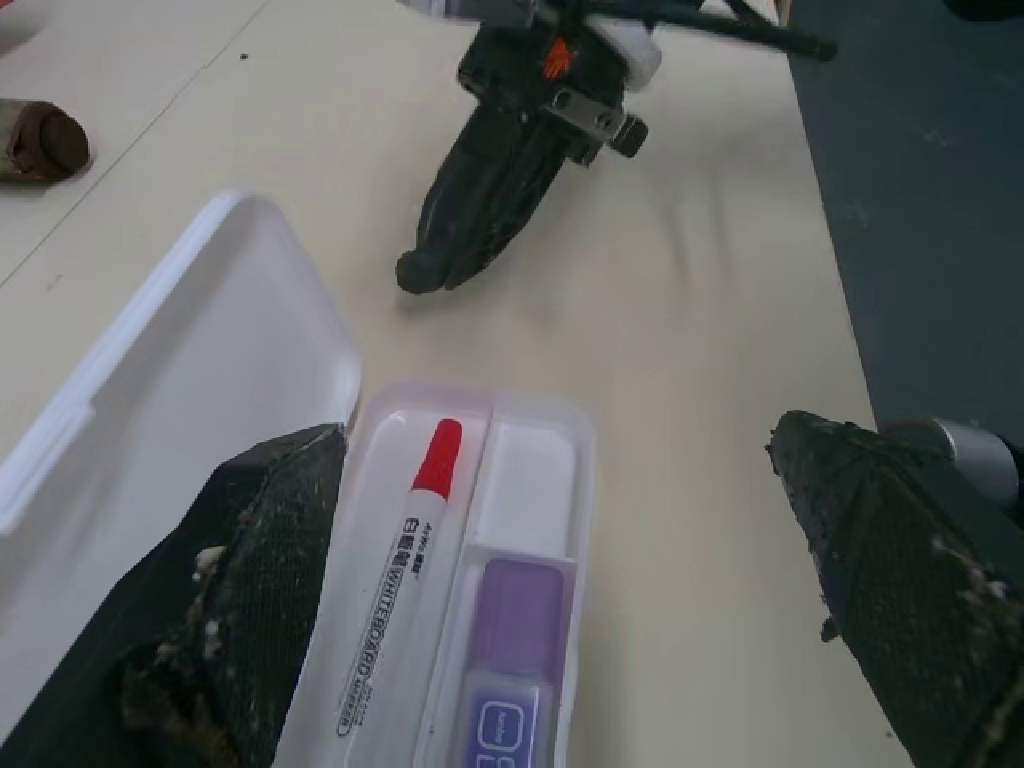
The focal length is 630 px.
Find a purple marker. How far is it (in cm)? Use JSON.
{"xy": [514, 672], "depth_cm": 17.4}
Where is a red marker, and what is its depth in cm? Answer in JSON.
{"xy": [386, 632], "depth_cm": 19.3}
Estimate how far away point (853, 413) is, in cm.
24.9
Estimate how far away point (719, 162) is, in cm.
34.5
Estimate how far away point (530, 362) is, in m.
0.257
